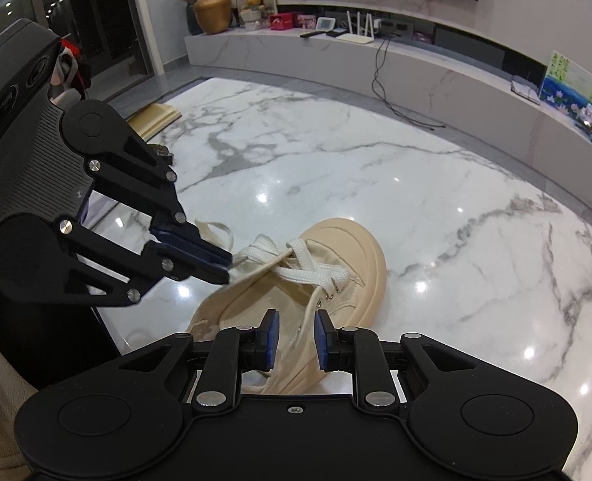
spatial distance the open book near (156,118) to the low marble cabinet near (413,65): 121 centimetres
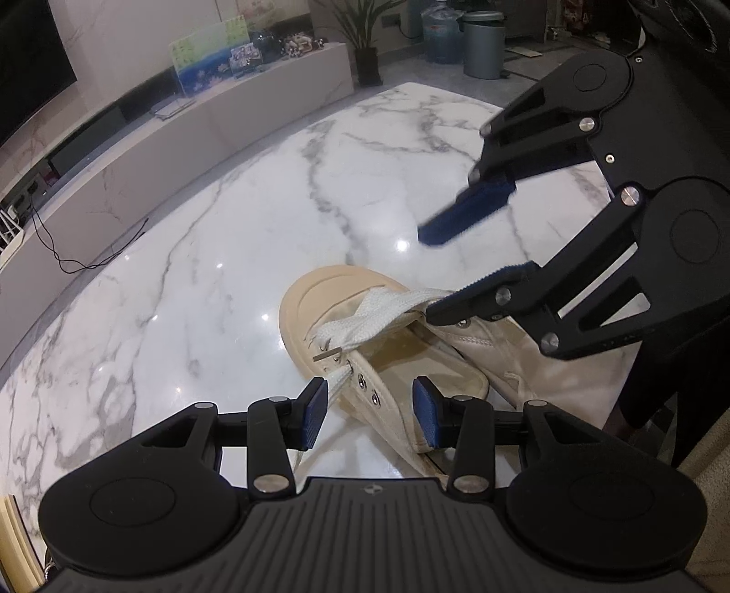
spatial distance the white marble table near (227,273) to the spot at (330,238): 12 centimetres
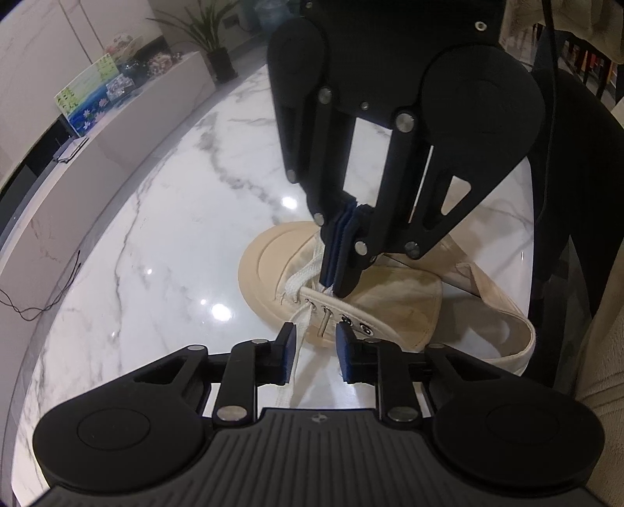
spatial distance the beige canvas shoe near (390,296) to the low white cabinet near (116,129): 144 centimetres
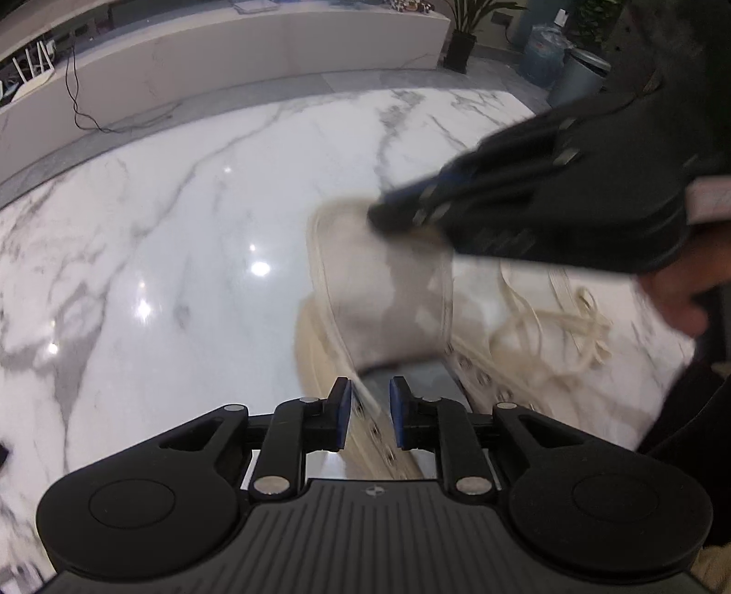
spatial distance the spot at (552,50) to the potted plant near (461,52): 62 centimetres
